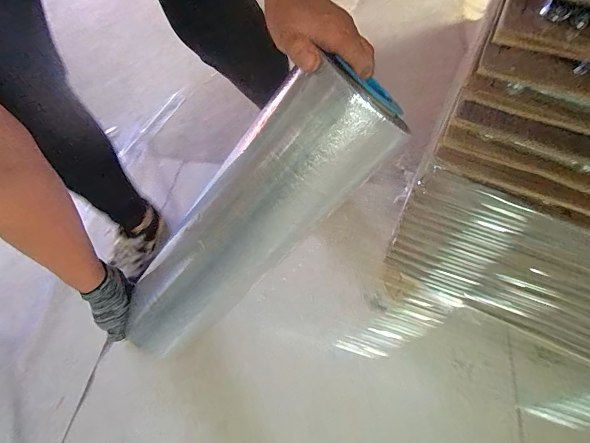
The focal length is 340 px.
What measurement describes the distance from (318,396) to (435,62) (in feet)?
4.313

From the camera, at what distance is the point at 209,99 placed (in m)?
1.102

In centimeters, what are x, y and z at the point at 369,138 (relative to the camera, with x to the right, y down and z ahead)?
(7.0, -7.7, 31.7)

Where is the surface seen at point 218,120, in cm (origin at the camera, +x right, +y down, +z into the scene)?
(-24.1, -31.9, 107.1)

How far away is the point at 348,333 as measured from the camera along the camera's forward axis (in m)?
0.716

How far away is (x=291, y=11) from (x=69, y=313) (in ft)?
2.406

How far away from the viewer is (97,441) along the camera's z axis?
0.616m

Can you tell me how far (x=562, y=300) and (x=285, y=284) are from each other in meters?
0.494

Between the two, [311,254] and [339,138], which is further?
[311,254]

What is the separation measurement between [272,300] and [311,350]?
13.5 cm

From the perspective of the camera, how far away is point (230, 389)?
26.78 inches

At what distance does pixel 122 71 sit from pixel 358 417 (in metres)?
1.219

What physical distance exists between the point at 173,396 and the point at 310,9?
26.22 inches

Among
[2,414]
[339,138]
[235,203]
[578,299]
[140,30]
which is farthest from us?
[140,30]

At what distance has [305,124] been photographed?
32.7cm

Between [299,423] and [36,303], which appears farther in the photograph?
[36,303]

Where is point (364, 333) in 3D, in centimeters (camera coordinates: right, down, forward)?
(14.6, 23.6, 71.2)

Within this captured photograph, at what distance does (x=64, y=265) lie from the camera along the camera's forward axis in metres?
0.429

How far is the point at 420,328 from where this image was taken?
2.321ft

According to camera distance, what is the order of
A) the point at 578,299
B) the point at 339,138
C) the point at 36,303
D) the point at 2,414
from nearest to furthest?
the point at 339,138 < the point at 578,299 < the point at 2,414 < the point at 36,303

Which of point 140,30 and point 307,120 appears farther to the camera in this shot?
point 140,30

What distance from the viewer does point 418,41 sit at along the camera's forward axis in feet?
4.742

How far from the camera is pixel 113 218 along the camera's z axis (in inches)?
28.20
